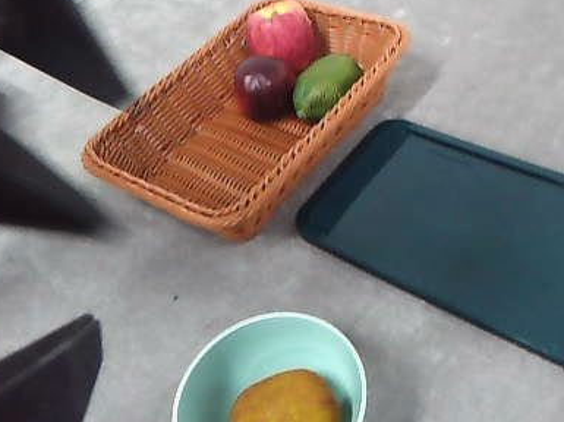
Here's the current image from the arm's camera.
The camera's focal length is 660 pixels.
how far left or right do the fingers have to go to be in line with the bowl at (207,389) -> left: 0.090 metres
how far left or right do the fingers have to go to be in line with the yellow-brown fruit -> left: 0.036 metres
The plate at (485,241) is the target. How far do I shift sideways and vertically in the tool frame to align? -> right: 0.113 metres, then down: 0.167 metres
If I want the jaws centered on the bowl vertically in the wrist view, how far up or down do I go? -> down: 0.217 metres
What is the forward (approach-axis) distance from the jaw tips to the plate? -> 0.367 metres
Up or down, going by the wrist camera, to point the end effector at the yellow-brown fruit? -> down
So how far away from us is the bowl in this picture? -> 0.436 metres
